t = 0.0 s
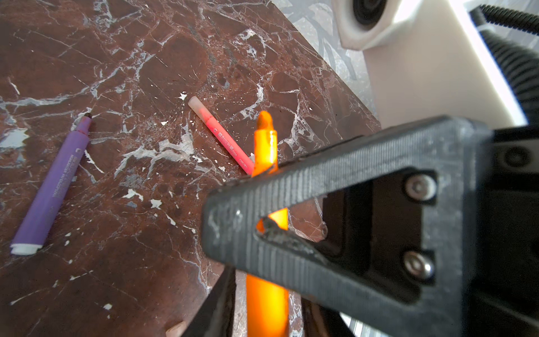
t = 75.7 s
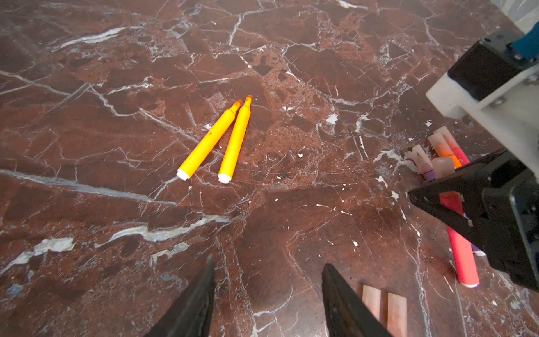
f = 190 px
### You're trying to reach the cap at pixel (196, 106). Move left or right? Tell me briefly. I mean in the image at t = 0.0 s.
Hmm, left.

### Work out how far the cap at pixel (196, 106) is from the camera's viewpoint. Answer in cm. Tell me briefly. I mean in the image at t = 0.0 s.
Estimated at 25.2 cm.

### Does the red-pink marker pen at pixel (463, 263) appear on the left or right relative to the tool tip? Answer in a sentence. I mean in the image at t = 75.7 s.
I'd say right.

